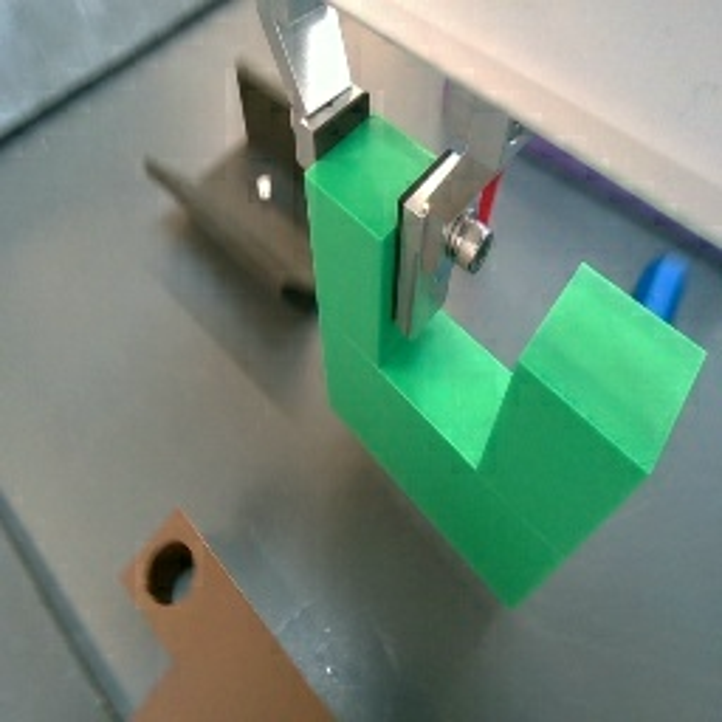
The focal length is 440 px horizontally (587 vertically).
<question>Checking: how far is the point at column 314, row 604 from my camera right now in cm?</question>
<answer>The camera is 19.7 cm from the point at column 314, row 604.</answer>
<question>Which of the point at column 97, row 469 and the point at column 509, row 554 is the camera farther from?</question>
<answer>The point at column 97, row 469 is further.</answer>
<question>I'd like to know which is nearer the camera: the point at column 698, row 593 or the point at column 384, row 404.</question>
<answer>The point at column 384, row 404, it seems.</answer>
<question>what depth is the point at column 667, row 557 at
In cm, please.</question>
<answer>Roughly 20.4 cm from the viewpoint.</answer>
<question>depth from camera for the point at column 706, row 272
In cm, please.</question>
<answer>I'd estimate 27.8 cm.</answer>
